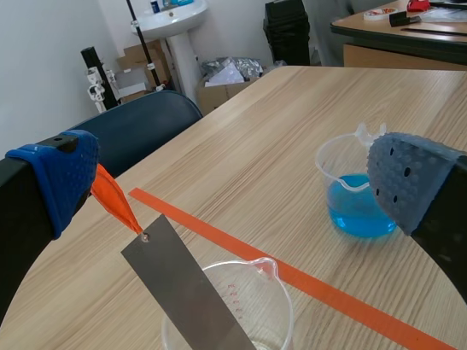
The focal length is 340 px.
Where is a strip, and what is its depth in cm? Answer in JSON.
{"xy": [402, 333], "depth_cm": 27.1}
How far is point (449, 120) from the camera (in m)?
0.496
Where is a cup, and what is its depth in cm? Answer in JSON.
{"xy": [355, 212], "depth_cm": 33.9}
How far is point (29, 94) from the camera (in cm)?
144.0
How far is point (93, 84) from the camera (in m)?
1.827
